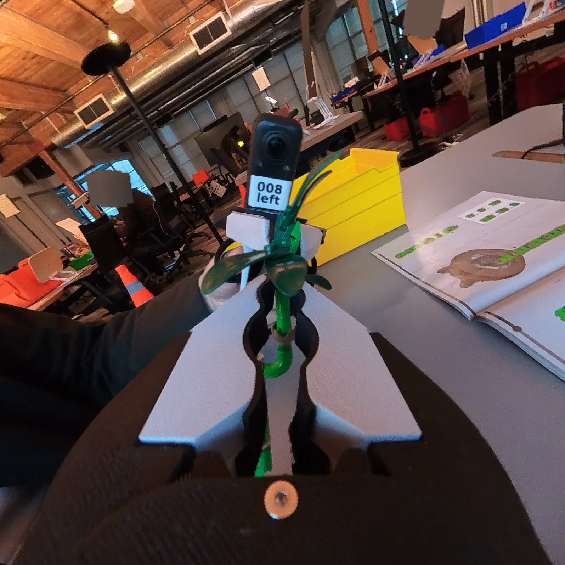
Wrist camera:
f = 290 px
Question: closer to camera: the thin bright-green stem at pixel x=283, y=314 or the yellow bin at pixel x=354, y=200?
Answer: the thin bright-green stem

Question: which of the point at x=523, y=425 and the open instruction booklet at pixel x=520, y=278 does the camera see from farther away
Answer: the open instruction booklet at pixel x=520, y=278

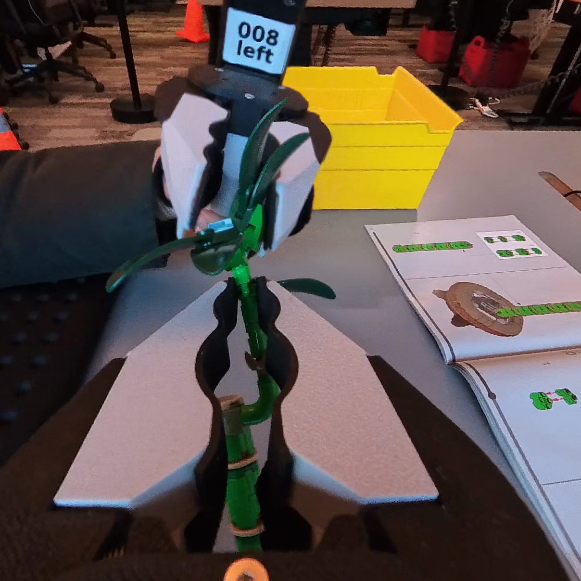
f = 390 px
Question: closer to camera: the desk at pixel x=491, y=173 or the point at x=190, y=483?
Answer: the point at x=190, y=483

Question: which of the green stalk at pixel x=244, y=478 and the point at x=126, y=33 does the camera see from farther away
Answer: the point at x=126, y=33

